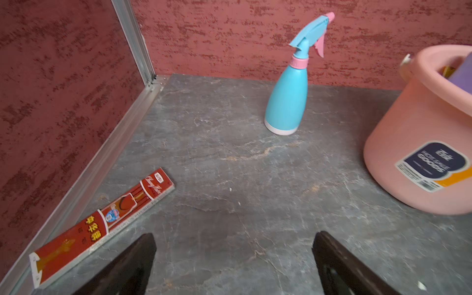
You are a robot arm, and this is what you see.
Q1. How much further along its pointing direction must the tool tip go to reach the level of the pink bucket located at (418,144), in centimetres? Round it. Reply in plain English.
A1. 14 cm forward.

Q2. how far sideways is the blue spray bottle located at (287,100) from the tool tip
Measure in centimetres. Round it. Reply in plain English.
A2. It's 11 cm right.

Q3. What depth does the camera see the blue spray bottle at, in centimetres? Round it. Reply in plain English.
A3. I'd estimate 33 cm.

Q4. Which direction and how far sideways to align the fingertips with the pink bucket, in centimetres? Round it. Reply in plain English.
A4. Just about 26 cm right.

